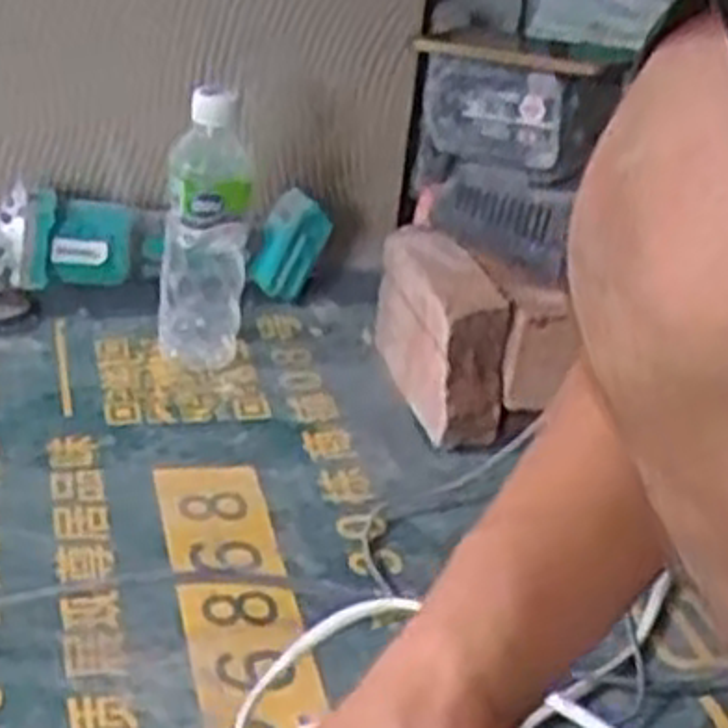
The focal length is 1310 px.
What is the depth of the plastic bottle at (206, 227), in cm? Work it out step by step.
Edges: (216, 85), (197, 369)
Physical size ≈ 20.4 cm
Apparent size = √((216 - 197)² + (369 - 85)²) = 285 px
Distance from the camera = focal length × physical size / apparent size = 1310 × 20.4 / 285 = 93.8 cm
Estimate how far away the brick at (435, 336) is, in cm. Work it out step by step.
Edges: (452, 239), (432, 445)
Physical size ≈ 14.8 cm
Apparent size = √((452 - 432)² + (445 - 239)²) = 207 px
Distance from the camera = focal length × physical size / apparent size = 1310 × 14.8 / 207 = 93.7 cm
